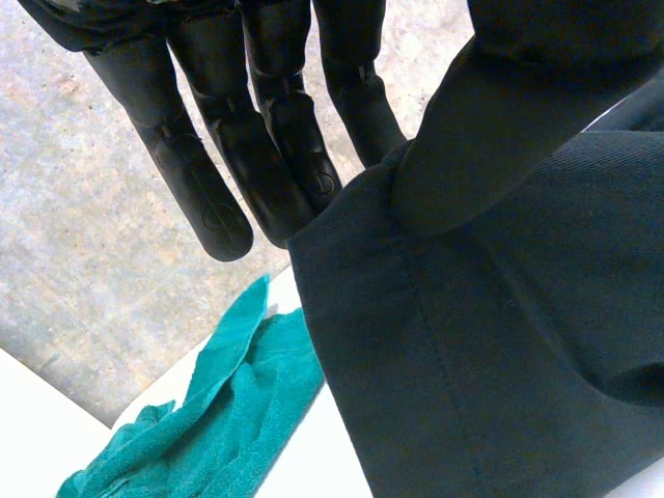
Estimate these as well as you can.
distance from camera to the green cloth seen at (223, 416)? 412 millimetres
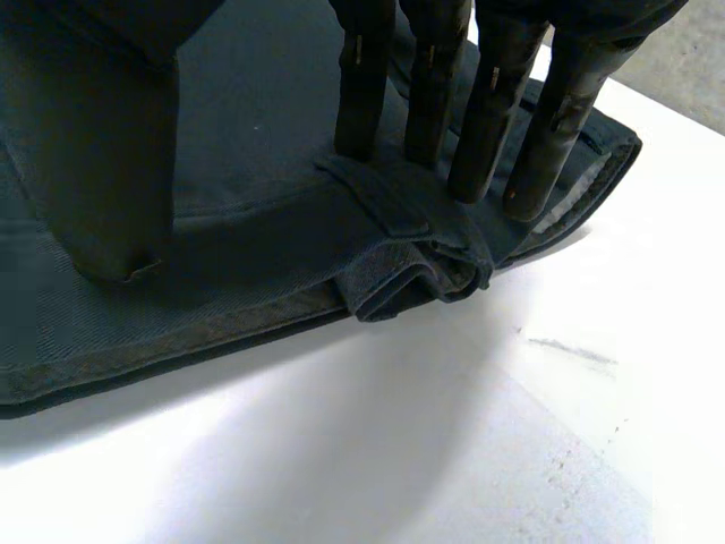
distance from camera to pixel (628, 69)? 564 millimetres
